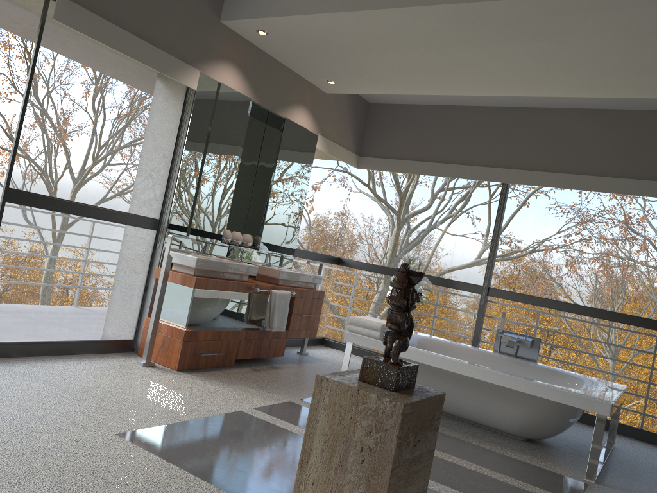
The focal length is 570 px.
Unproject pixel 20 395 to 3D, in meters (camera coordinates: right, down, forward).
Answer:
(-1.65, 0.83, 3.04)

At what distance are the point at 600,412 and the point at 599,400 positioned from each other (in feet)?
0.23

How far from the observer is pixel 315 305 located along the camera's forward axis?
225 inches

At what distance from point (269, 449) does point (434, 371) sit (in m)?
1.79

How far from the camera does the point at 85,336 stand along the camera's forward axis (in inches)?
294

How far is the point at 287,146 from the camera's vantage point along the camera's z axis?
565 centimetres

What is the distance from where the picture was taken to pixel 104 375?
3.74 metres

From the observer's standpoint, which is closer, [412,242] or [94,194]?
[94,194]

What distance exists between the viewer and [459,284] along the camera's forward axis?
6097mm

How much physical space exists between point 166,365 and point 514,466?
254cm

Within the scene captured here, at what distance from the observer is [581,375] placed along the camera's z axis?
4751mm

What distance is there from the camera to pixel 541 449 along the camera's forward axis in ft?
13.5

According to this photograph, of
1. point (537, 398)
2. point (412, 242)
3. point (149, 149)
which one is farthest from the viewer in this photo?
point (412, 242)

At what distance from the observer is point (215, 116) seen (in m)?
4.77

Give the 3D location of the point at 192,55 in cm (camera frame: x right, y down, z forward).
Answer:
(-108, -147, 451)

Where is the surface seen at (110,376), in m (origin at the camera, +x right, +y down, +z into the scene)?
(-1.43, 0.89, 3.74)

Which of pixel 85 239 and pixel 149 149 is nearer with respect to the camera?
pixel 85 239

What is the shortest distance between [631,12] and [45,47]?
8.12m

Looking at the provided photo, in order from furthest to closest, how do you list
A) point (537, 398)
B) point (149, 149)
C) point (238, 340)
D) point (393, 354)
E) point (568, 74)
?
point (149, 149) → point (238, 340) → point (568, 74) → point (537, 398) → point (393, 354)

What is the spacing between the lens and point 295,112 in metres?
5.73

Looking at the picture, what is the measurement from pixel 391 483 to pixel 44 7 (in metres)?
3.51

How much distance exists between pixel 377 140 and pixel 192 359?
11.9ft

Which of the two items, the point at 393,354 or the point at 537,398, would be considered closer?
the point at 393,354
